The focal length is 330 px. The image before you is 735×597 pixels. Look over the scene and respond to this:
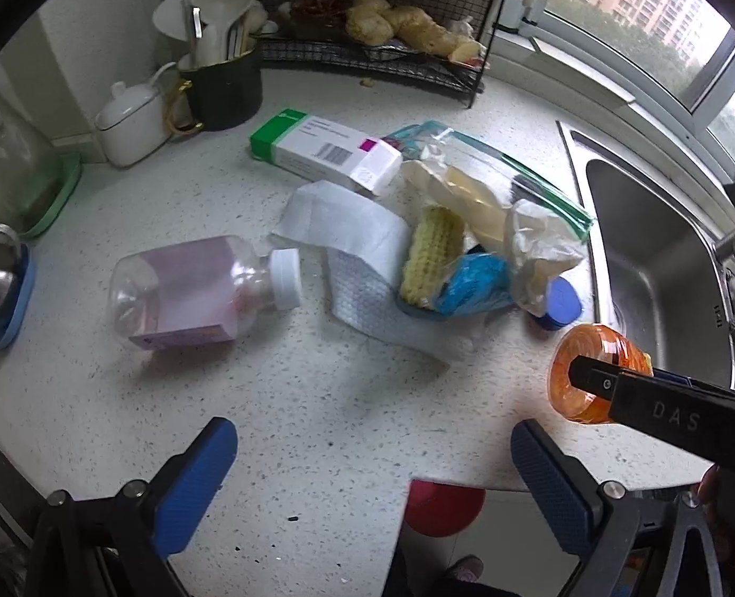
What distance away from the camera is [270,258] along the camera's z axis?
19.1 cm

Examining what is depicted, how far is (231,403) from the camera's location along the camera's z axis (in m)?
0.194

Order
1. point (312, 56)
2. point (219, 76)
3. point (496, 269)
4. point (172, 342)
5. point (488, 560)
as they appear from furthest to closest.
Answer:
1. point (488, 560)
2. point (312, 56)
3. point (219, 76)
4. point (172, 342)
5. point (496, 269)

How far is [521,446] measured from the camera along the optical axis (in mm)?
94

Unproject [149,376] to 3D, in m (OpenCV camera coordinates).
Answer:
(-0.161, 0.054, 0.193)

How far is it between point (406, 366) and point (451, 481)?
0.088 metres

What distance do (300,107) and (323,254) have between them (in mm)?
208

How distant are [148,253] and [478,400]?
0.828ft

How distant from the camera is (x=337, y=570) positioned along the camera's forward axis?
15.6 cm

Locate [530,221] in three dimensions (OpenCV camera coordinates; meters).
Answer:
(0.088, -0.044, 0.157)

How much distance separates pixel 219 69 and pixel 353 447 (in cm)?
34.6

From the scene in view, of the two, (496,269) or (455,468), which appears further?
(455,468)

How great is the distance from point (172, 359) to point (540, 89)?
621 mm

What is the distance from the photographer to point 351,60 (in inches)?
13.02

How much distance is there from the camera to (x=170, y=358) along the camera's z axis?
20.1 centimetres

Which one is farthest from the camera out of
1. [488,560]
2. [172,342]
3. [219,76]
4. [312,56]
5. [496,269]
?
[488,560]

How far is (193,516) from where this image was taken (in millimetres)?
68

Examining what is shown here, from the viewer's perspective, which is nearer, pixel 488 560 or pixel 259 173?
pixel 259 173

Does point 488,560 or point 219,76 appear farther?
point 488,560

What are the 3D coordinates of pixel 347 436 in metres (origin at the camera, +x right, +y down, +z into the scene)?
(-0.013, 0.089, 0.194)

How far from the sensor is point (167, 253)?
0.183 metres

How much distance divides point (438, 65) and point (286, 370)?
0.386 meters

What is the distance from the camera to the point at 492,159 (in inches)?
10.62
